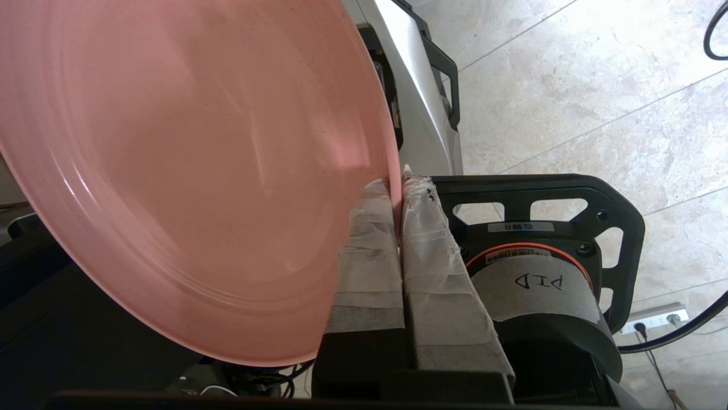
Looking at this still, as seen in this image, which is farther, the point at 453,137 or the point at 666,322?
the point at 666,322

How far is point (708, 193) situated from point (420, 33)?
92.7 centimetres

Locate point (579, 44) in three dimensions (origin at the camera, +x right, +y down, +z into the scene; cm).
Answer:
(51.5, -39.0, 87.7)

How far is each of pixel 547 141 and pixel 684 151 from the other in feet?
1.139

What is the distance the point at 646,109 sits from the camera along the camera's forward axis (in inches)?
36.34

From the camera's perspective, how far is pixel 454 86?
81.7cm

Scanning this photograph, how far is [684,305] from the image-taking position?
1.213 metres

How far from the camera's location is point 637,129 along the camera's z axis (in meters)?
0.953

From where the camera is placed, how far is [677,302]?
3.981 ft

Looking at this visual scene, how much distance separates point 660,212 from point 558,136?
395 millimetres

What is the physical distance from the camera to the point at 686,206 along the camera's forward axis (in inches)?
40.86

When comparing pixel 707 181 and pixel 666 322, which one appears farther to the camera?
pixel 666 322

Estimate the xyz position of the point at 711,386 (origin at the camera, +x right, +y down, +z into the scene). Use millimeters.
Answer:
(1294, 674, 1366)

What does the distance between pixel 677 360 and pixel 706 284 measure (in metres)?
0.361

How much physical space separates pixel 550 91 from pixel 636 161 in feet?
1.052

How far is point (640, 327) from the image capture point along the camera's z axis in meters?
1.246

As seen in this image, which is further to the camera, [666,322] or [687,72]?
[666,322]

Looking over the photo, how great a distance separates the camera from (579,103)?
3.100 ft

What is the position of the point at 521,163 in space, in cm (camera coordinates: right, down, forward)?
(45.1, -12.4, 106.1)

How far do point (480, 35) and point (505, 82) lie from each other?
139 mm

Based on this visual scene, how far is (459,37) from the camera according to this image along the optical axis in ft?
3.046
